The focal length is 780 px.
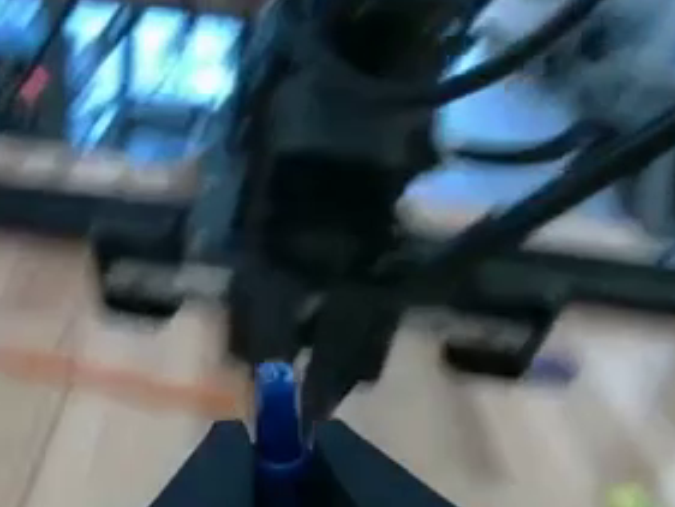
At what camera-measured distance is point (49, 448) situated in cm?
36.9

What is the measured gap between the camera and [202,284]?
1.023ft

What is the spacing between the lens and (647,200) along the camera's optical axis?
6.358 ft

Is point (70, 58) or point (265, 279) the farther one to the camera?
point (70, 58)

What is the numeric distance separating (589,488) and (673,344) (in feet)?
0.693

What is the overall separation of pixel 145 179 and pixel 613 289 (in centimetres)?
39.2

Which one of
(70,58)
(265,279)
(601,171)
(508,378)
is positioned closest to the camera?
(265,279)

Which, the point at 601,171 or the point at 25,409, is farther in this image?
the point at 601,171

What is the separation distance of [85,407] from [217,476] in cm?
34.9

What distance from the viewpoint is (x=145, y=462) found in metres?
0.376

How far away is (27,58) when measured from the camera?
2221 millimetres

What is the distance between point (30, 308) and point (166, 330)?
0.295 ft

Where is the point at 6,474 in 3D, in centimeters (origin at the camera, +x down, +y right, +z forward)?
(10.6, -15.9, 34.7)

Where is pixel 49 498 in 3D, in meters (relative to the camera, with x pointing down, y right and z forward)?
(0.114, -0.134, 0.339)

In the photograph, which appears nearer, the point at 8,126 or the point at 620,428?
the point at 620,428

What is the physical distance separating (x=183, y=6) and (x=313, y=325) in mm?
1545

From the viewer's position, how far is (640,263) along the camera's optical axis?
68.8 cm

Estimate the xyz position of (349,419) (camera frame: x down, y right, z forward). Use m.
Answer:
(0.095, 0.005, 0.447)

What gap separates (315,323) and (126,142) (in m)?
2.361

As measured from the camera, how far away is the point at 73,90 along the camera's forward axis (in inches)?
73.52

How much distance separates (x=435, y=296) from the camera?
0.313 m

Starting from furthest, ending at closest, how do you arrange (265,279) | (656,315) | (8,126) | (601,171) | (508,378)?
1. (8,126)
2. (656,315)
3. (601,171)
4. (508,378)
5. (265,279)

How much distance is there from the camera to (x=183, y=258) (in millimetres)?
315
